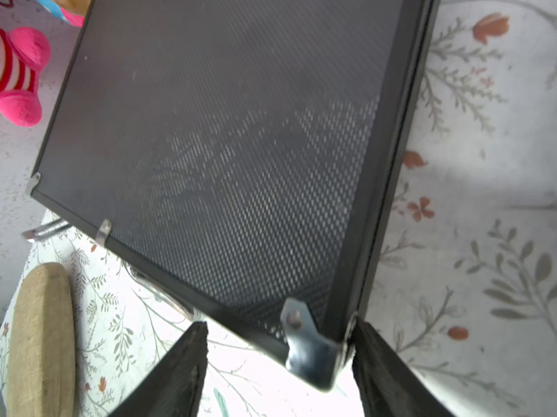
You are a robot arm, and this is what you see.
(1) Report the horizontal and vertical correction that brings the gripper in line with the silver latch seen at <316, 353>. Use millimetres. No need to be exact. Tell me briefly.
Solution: Shift it 13 millimetres to the right and 1 millimetre down.
